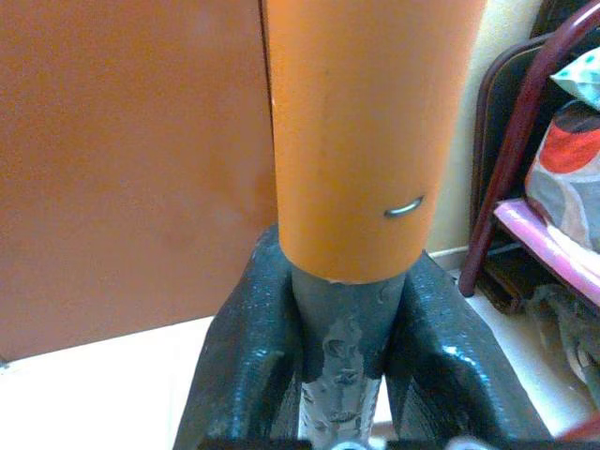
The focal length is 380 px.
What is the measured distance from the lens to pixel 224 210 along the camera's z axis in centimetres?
87.3

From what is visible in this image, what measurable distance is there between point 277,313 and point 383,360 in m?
0.027

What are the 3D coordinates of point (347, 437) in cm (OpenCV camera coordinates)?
(1.1, 5.4, 9.6)

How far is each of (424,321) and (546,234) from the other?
0.847 m

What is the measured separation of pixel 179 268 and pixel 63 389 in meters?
0.382

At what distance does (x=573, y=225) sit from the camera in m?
0.724

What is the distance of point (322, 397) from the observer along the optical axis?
83mm

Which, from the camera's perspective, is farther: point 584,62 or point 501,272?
point 501,272

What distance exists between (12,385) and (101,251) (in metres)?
0.401

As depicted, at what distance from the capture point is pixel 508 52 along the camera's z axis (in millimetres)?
779

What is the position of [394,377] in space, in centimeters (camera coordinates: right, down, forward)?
(1.7, 2.9, 7.3)

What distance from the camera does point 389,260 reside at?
2.35 inches

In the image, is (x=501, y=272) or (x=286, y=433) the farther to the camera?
(x=501, y=272)

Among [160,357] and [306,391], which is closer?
[306,391]

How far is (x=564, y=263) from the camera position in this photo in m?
0.720

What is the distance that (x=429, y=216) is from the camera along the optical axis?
61 millimetres

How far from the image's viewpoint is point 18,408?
2.809 feet

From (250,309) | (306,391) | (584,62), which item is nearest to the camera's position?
(250,309)

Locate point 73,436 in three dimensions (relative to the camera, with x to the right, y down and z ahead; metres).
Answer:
(-0.486, 0.448, 0.802)

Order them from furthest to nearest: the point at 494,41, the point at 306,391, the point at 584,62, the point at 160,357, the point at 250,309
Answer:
1. the point at 160,357
2. the point at 494,41
3. the point at 584,62
4. the point at 306,391
5. the point at 250,309

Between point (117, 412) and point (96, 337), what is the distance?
22.3 centimetres

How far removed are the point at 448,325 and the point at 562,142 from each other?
828mm

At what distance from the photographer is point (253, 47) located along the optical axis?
0.706 metres
